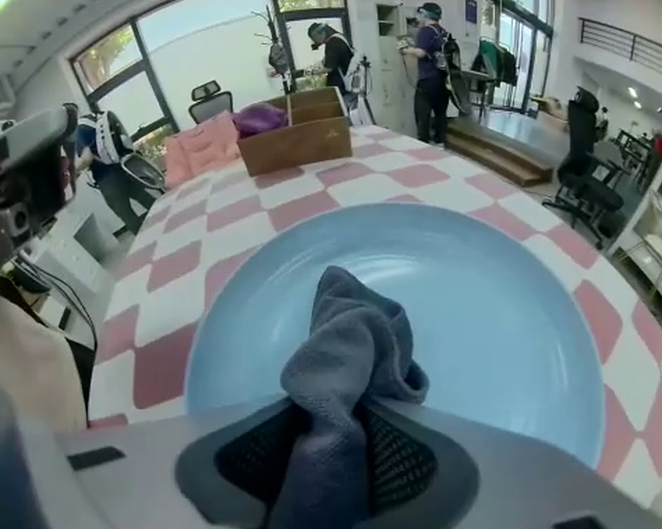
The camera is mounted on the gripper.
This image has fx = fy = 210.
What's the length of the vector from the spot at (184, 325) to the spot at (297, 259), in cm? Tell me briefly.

The Euclidean distance from the spot at (184, 325) to the spot at (297, 259) measures 12.2 cm.

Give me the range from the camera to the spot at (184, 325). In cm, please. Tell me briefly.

Measured from the camera, the spot at (184, 325) is 16.7 cm away.

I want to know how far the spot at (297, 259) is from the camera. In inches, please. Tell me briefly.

The camera sees the spot at (297, 259) at a depth of 6.8 in.

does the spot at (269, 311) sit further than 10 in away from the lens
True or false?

False

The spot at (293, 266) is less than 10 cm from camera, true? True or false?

False

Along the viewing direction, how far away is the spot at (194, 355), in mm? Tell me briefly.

From the lens, the spot at (194, 355) is about 106 mm away.

